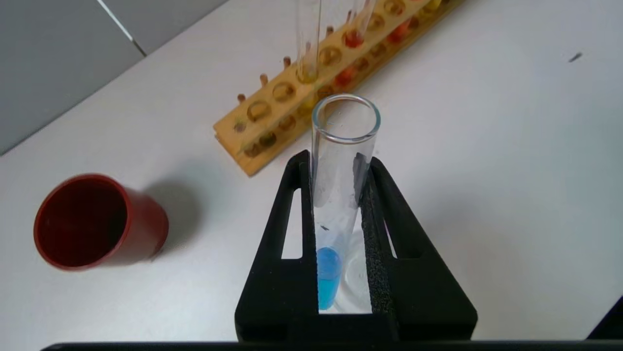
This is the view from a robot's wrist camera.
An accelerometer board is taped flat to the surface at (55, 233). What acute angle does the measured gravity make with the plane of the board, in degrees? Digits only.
5
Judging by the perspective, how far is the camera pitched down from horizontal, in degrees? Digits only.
75
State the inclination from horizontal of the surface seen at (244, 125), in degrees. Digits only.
2
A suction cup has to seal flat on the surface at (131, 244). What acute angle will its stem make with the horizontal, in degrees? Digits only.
5
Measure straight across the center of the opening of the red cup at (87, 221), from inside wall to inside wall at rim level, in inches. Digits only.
3.0
